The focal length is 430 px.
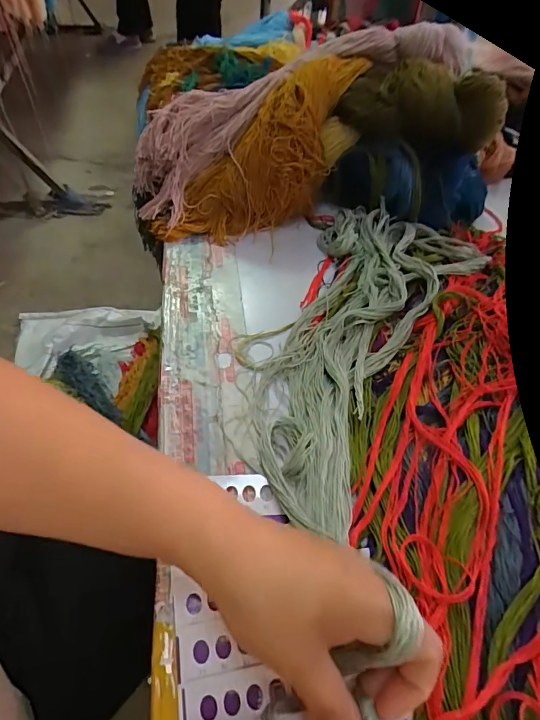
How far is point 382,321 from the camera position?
42.2cm

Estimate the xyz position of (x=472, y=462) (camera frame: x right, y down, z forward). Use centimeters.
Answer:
(14.8, 7.5, 31.6)

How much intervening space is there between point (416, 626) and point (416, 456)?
145mm

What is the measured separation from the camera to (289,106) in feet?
1.58

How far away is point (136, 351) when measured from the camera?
113.1 centimetres

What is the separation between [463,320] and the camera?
0.41 metres

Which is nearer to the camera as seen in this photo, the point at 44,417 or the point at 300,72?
the point at 44,417

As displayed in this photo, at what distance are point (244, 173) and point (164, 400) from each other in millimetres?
276

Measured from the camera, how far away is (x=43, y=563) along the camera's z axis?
16.38 inches

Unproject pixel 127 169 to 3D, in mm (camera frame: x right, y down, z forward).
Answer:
(-552, -740, 1684)

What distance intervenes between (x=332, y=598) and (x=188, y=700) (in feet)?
0.40

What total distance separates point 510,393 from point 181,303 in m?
0.31

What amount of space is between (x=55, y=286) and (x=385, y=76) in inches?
45.62

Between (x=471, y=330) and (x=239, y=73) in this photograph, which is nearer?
(x=471, y=330)

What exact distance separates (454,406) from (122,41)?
2727 millimetres

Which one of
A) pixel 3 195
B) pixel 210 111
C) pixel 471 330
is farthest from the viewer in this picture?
pixel 3 195

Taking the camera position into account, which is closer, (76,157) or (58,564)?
(58,564)

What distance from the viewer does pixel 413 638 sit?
0.20 m

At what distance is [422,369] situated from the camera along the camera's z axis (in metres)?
0.38

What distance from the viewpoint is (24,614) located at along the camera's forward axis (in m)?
0.41

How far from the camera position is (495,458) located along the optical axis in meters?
0.32

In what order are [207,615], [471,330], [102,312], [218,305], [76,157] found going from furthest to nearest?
1. [76,157]
2. [102,312]
3. [218,305]
4. [471,330]
5. [207,615]

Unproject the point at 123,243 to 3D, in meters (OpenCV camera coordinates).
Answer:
(-0.468, -0.372, 1.383)
